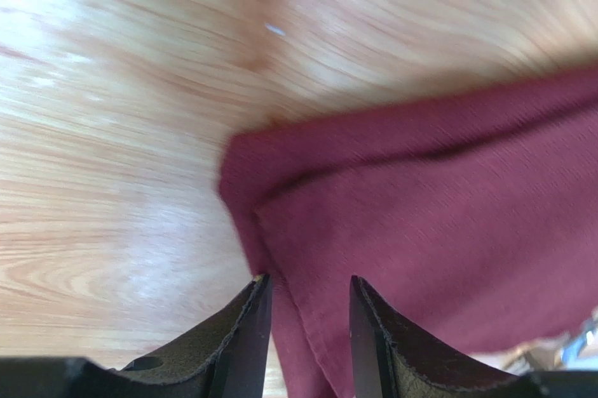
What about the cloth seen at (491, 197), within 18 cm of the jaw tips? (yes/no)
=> Yes
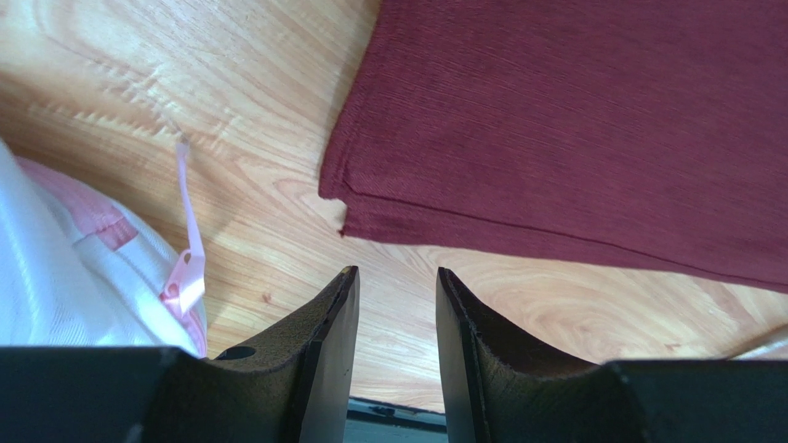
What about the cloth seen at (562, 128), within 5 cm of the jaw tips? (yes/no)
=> No
